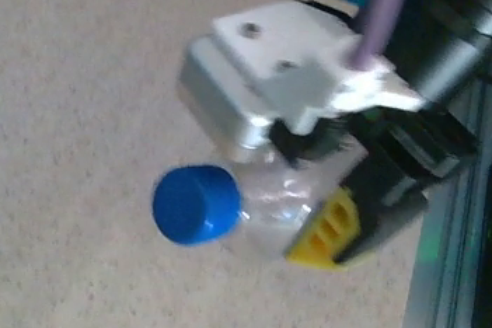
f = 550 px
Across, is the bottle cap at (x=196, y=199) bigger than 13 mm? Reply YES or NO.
YES
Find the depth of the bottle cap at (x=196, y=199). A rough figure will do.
20 cm
